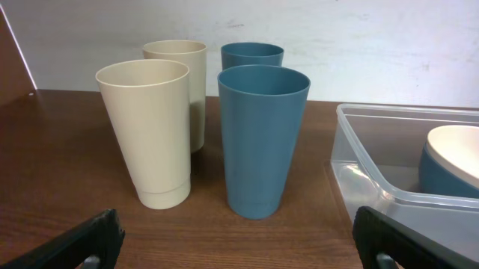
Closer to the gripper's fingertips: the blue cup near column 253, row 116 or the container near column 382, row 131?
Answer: the blue cup
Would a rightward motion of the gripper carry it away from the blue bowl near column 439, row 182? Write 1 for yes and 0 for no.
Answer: 0
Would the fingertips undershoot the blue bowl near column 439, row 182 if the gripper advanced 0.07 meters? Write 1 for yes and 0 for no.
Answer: 1
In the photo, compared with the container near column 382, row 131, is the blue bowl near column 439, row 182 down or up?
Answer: down
